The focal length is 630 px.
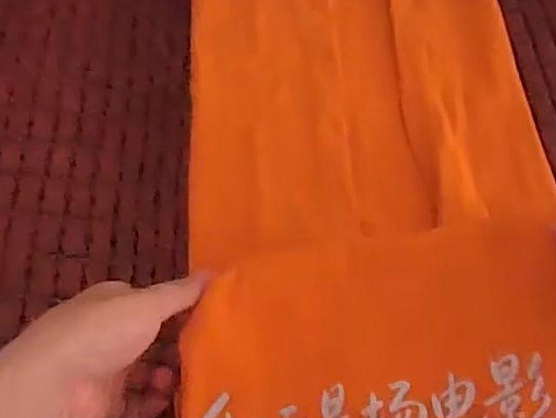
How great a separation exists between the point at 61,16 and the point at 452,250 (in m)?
0.402

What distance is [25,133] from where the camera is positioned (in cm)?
50.5

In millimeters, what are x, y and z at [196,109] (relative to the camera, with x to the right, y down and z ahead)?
(-63, -77, 495)

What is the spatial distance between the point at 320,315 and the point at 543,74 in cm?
29.0

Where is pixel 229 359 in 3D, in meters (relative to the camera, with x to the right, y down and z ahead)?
(-0.027, 0.084, 0.354)

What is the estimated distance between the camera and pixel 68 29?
0.566 meters

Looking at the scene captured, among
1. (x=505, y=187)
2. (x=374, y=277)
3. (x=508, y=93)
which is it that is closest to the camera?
(x=374, y=277)

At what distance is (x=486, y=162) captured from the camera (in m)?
0.454

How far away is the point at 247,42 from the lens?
1.722ft

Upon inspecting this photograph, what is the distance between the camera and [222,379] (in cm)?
35.2

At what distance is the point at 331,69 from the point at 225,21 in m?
0.102

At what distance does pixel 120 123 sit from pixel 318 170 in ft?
0.601

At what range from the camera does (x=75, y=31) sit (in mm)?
566

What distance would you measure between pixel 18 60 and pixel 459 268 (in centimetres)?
39.6

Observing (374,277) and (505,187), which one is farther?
(505,187)

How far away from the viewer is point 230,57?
1.693ft

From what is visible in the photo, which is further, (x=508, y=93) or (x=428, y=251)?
(x=508, y=93)

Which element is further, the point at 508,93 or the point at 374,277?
the point at 508,93

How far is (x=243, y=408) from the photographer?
1.146 ft

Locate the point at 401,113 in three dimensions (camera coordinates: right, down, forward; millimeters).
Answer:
(95, -73, 484)

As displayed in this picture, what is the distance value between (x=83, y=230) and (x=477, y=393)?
303mm

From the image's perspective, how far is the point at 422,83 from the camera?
19.63 inches

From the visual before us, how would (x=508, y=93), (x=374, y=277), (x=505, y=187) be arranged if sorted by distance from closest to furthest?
(x=374, y=277), (x=505, y=187), (x=508, y=93)
